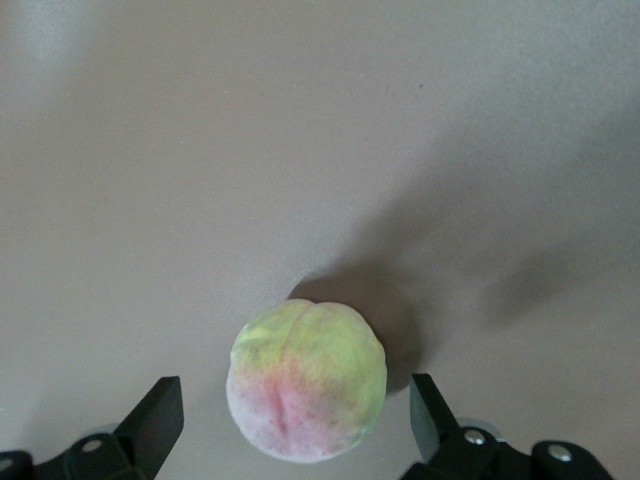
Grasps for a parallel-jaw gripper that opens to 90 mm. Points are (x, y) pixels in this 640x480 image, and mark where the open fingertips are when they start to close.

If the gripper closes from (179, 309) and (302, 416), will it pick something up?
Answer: No

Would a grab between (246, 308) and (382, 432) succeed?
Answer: Yes

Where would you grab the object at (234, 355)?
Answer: [[244, 310], [379, 434]]

